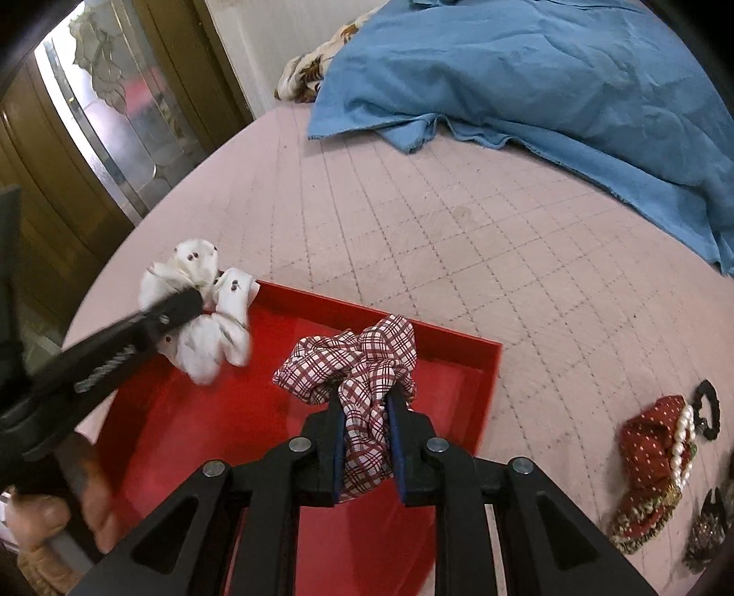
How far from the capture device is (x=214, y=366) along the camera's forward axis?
0.152 m

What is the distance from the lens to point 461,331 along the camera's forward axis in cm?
17.9

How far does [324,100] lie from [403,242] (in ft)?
1.104

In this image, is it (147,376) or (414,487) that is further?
(147,376)

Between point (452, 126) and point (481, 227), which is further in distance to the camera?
point (452, 126)

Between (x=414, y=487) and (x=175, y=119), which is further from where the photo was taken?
(x=175, y=119)

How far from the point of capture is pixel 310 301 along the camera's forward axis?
175mm

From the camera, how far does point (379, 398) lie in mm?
95

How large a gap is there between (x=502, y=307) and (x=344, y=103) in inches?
15.94

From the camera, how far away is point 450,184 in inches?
10.44

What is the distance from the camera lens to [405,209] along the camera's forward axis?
252 mm

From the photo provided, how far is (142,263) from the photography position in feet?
1.023

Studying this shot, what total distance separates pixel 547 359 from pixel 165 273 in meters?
0.246

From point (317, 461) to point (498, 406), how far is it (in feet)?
0.398

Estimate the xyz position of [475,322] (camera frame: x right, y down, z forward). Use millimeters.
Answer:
(77, 4, 180)

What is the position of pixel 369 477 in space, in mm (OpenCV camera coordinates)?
(2, 56, 87)

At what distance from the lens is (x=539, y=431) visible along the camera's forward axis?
0.134 meters
